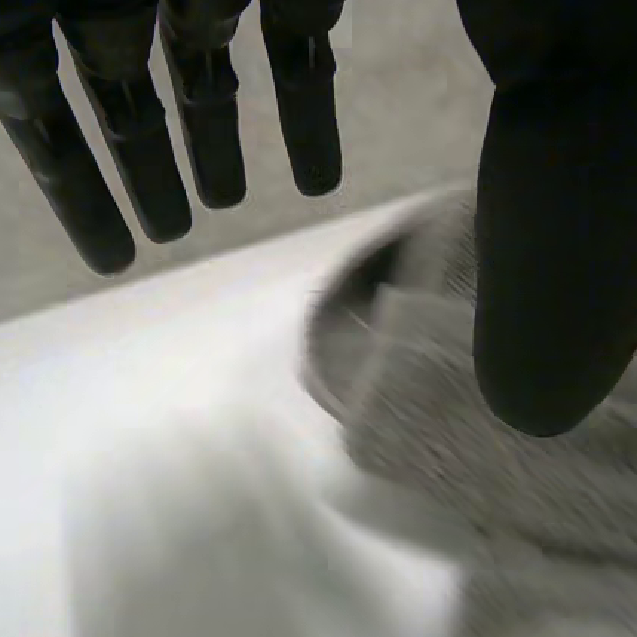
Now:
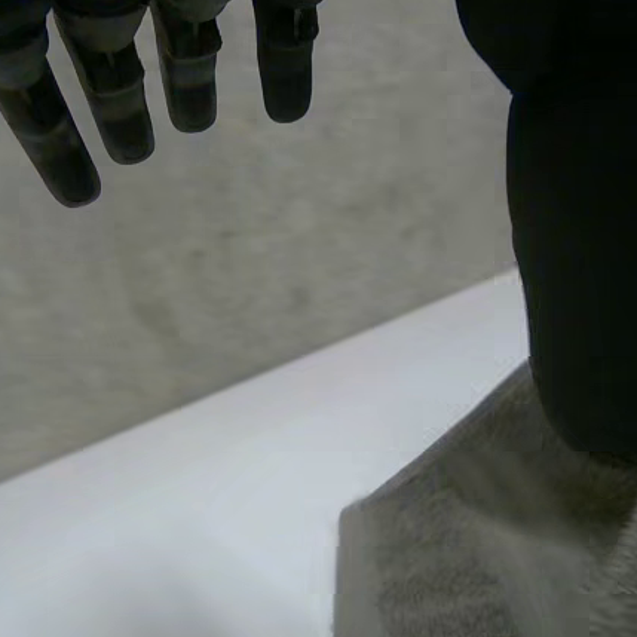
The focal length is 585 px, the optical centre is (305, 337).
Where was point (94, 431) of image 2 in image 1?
[91, 283]
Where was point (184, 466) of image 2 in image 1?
[163, 325]
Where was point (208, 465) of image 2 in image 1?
[185, 326]
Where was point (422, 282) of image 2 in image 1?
[453, 159]
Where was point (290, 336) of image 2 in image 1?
[297, 206]
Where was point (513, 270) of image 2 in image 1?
hidden
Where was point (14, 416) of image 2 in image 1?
[14, 262]
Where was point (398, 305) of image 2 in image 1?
[422, 182]
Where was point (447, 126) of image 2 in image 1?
out of view
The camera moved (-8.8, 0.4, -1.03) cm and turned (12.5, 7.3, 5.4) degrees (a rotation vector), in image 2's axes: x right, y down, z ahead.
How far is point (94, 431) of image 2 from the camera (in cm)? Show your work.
Match in image 1: (91, 283)
Lens distortion: small
With the camera's turn undone = (91, 283) rotated by (-12.5, -7.3, -5.4) degrees = (1, 437)
Disparity in x = 1 − 94 = -93 px
Pixels from centre = 1 − 305 = -304 px
Depth = (focal length × move right − pixels from centre × move ahead) ÷ disparity = (585 × (-8.8) − (-304) × (-1.03)) ÷ (-93) = (-5148 − 313.12) ÷ (-93) = -5461.12 ÷ (-93) = 58.7 cm
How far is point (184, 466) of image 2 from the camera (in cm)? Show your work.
Match in image 1: (163, 325)
Lens distortion: small
With the camera's turn undone = (163, 325) rotated by (-12.5, -7.3, -5.4) degrees = (82, 474)
Disparity in x = 82 − 184 = -102 px
Pixels from centre = 82 − 305 = -223 px
Depth = (focal length × move right − pixels from centre × move ahead) ÷ disparity = (585 × (-8.8) − (-223) × (-1.03)) ÷ (-102) = (-5148 − 229.69) ÷ (-102) = -5377.69 ÷ (-102) = 52.7 cm
